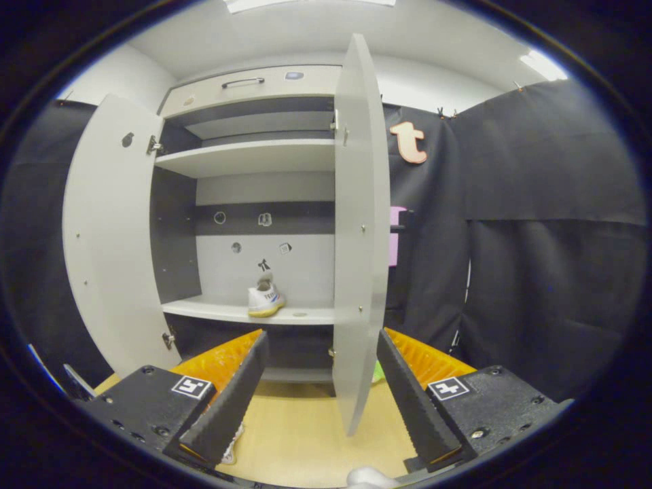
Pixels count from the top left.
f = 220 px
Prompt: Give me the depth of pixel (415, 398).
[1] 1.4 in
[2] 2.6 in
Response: 2

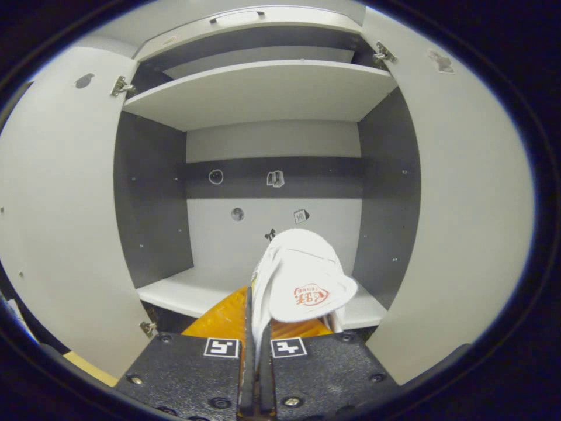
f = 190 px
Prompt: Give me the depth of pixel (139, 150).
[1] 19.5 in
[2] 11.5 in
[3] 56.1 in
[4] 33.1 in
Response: 2

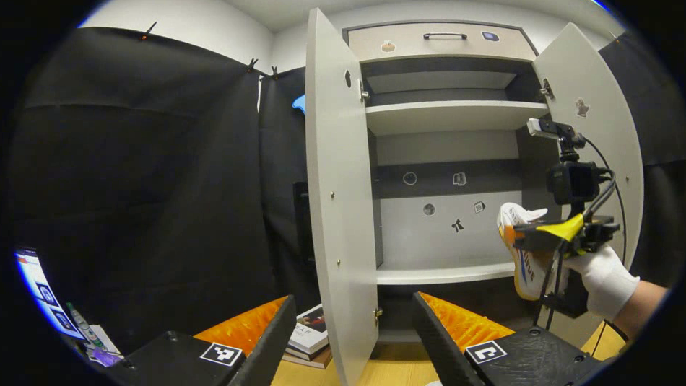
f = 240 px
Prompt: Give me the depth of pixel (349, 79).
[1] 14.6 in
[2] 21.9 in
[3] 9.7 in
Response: 1

